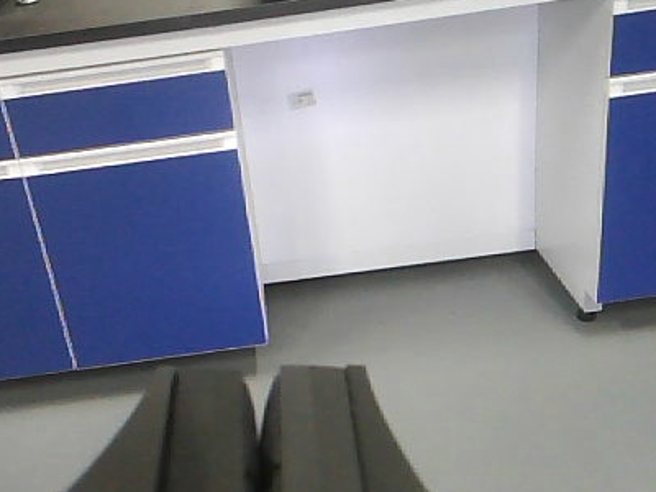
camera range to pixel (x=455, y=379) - 1.62 m.
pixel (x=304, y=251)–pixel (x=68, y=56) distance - 0.80 m.
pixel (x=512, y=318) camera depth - 1.78 m.
